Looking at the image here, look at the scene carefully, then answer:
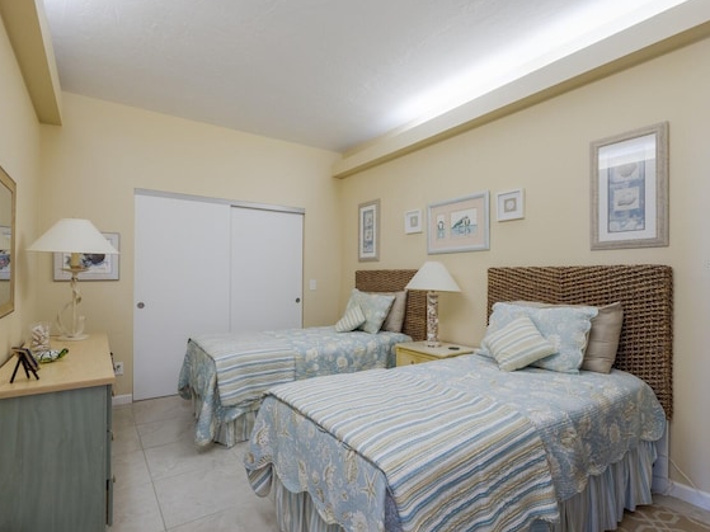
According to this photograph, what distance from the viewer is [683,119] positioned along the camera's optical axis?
211cm

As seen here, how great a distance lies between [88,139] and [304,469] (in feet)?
11.2

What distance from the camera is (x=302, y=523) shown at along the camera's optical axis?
1567mm

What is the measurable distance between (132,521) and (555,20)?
355 centimetres

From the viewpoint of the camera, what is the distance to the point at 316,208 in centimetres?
468

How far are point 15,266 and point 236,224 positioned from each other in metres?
2.04

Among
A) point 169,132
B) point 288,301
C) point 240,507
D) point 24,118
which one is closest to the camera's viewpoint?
point 240,507

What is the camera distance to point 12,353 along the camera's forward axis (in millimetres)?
2144

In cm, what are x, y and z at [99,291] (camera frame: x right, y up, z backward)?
(-228, -23, -339)

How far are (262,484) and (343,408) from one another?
0.68 m

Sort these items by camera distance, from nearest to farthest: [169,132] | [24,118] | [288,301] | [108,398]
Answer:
1. [108,398]
2. [24,118]
3. [169,132]
4. [288,301]

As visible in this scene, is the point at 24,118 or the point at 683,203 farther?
the point at 24,118

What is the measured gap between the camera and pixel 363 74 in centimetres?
291

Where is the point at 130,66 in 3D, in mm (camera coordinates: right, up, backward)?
(-1670, 1480, -2817)

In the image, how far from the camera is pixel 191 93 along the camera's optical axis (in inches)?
127

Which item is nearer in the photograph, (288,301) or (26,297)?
(26,297)

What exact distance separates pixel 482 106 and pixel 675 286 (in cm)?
177

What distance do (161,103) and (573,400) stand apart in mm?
3808

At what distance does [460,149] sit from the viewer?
3.35 meters

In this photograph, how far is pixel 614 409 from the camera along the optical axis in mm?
1810

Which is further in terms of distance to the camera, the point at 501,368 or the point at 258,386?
the point at 258,386

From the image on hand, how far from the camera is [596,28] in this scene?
2.39m

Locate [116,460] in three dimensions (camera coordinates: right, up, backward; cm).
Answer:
(-154, -125, -244)
